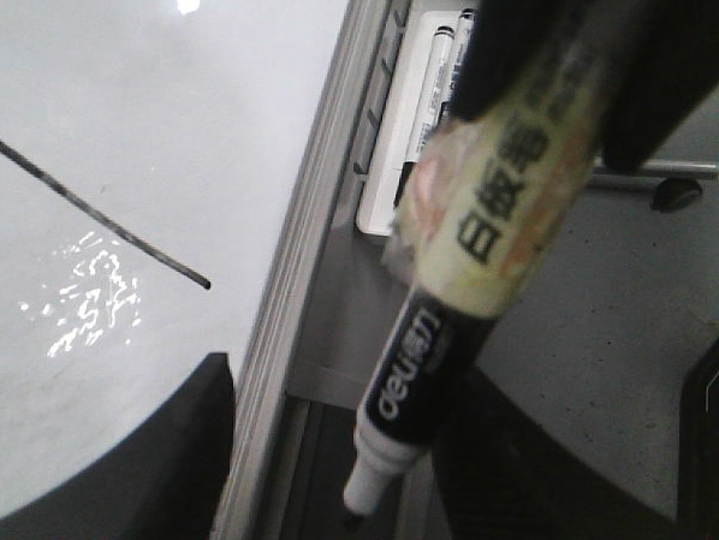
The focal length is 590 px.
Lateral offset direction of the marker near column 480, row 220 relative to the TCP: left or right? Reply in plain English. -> The answer is right.
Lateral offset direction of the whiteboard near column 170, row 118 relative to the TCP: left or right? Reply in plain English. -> The answer is left.
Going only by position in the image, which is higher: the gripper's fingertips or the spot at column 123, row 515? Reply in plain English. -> The gripper's fingertips are higher in the image.
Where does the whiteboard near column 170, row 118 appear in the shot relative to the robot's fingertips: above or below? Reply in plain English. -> The whiteboard near column 170, row 118 appears above the robot's fingertips in the shot.
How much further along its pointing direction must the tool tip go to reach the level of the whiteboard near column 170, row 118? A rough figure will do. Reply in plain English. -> The whiteboard near column 170, row 118: 130 millimeters.
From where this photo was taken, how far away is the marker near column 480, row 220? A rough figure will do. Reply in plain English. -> Roughly 84 millimeters from the viewpoint.
